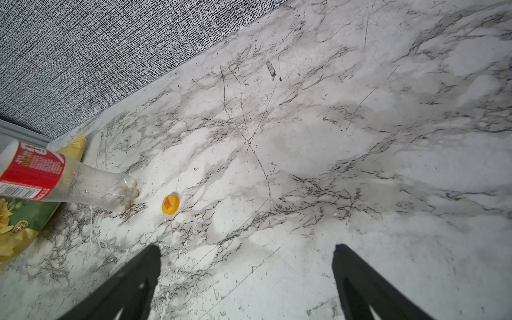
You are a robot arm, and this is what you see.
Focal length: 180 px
Operator: teleop check: sideways distance from claw to the orange cap near 171,201?
Robot: Around 12.6 cm left.
Operator: Would the hand remain short of the orange cap near 171,201 following a 36 cm forward move along its axis? Yes or no?
Robot: No.
